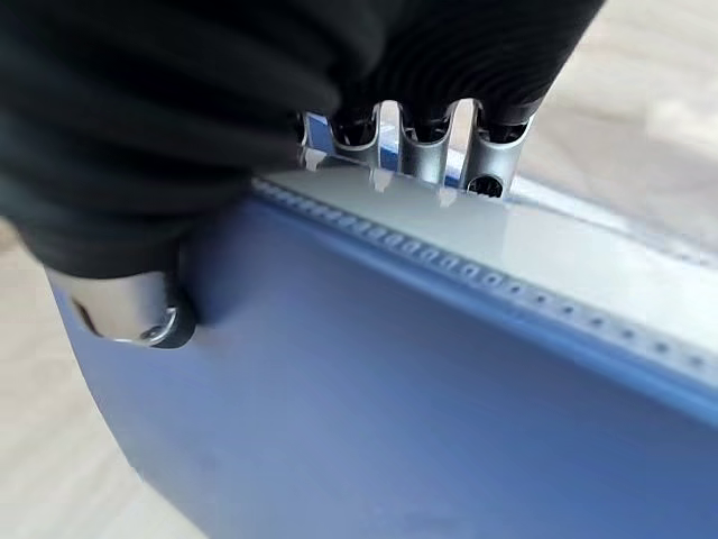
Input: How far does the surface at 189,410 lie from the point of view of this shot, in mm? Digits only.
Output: 128
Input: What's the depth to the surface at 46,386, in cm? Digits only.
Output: 25.9
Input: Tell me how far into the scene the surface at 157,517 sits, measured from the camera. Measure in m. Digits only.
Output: 0.210
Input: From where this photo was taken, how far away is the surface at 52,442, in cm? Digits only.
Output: 23.7
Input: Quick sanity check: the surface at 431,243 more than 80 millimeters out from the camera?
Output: no
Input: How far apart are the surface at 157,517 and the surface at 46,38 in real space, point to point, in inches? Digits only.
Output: 10.0
